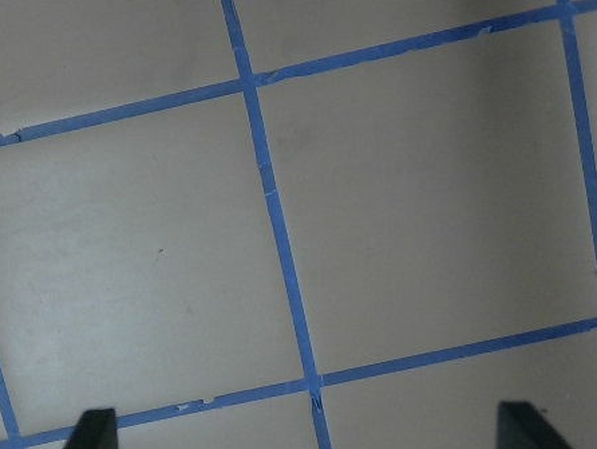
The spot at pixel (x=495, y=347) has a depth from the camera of 51 cm.
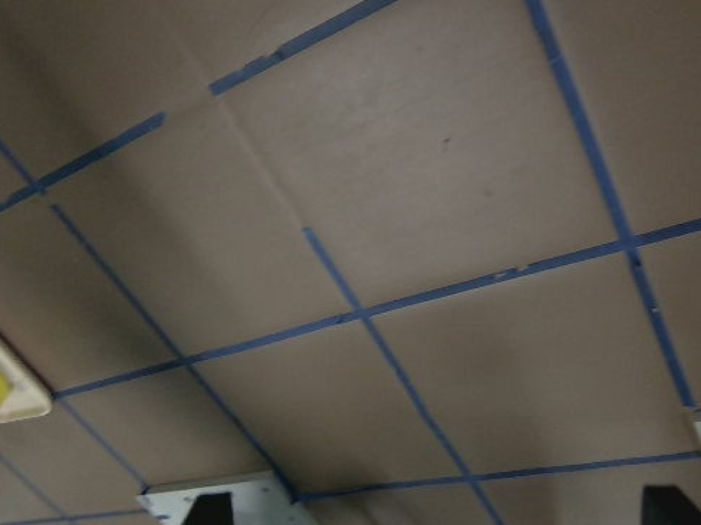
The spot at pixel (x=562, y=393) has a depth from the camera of 62 cm.
